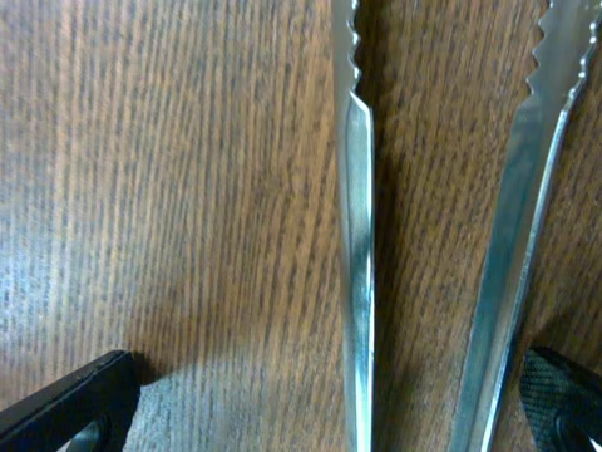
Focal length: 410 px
need distance point (233, 397) to point (177, 23)
Give it in mm. Use a full sentence.
Answer: Point (177, 23) lies at a distance from point (233, 397) of about 84 mm.
Estimate the camera's range to point (425, 255). Give it in mm. Use a full sentence.
Answer: The distance from the camera to point (425, 255) is 87 mm.
For this photo, is point (455, 132) or point (233, 397) closer to the camera? Use a full sentence.
Answer: Of point (455, 132) and point (233, 397), the camera is closer to point (455, 132).
Distance, point (425, 255) to point (439, 58)? Give it in mm. Use a full sentence.
Answer: Going straight from point (425, 255) to point (439, 58) covers 40 mm.
Give me the range from the camera to point (113, 368). Give it in mm. Use a full sentence.
Answer: Point (113, 368) has a depth from the camera of 90 mm.
